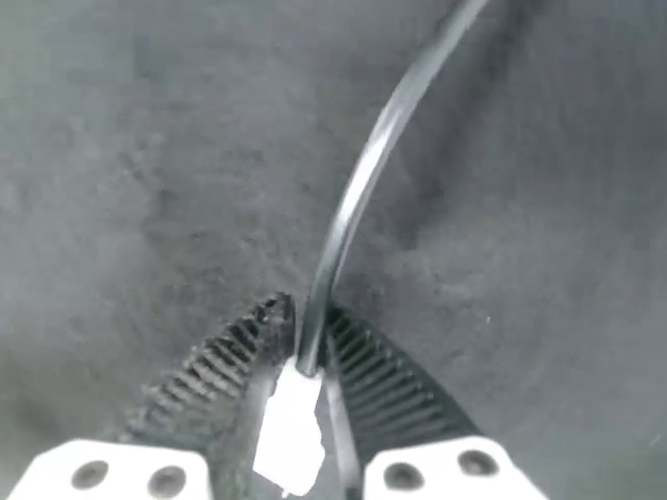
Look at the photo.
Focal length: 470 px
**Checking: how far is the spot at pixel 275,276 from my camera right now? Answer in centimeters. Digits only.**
14.4

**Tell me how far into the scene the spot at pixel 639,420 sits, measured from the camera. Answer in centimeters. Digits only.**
17.2

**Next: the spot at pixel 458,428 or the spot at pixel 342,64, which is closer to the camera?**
spot at pixel 458,428

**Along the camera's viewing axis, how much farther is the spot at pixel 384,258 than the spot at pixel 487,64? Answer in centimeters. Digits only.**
2.9

